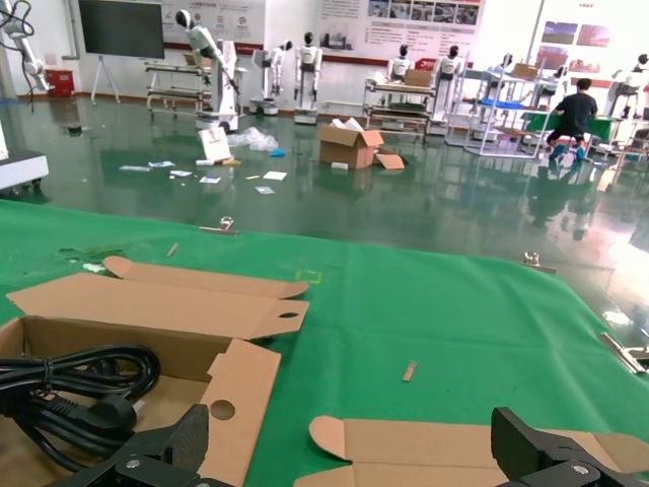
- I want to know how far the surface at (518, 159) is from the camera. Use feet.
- 17.1 feet
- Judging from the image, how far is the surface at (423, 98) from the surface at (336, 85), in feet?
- 4.2 feet
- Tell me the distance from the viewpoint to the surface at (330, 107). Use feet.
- 19.5 feet
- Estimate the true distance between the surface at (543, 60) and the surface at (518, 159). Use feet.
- 4.2 feet
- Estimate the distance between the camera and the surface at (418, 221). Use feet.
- 10.3 feet
